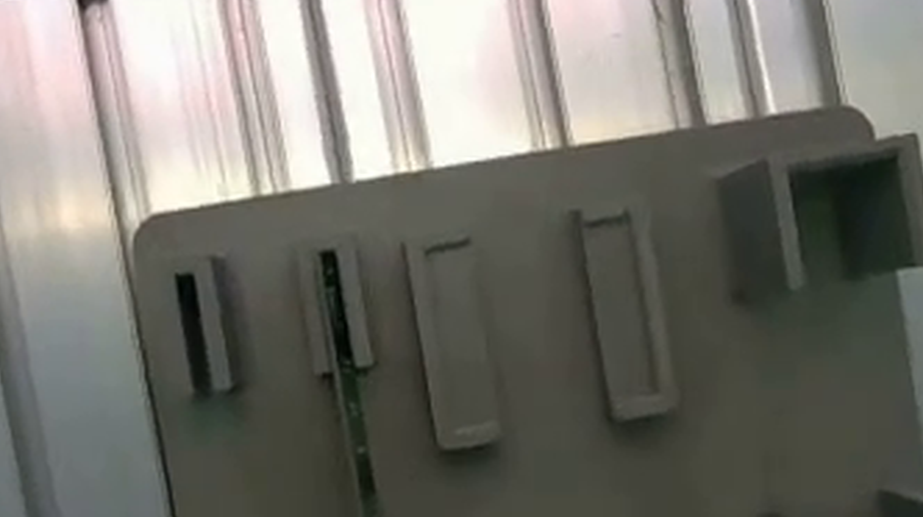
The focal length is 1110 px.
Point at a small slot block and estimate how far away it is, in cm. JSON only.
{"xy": [440, 262], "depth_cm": 29.2}
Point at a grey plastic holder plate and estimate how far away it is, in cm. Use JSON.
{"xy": [601, 429], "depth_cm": 30.2}
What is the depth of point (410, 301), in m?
0.30
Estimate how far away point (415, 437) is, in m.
0.30
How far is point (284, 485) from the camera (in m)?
0.30
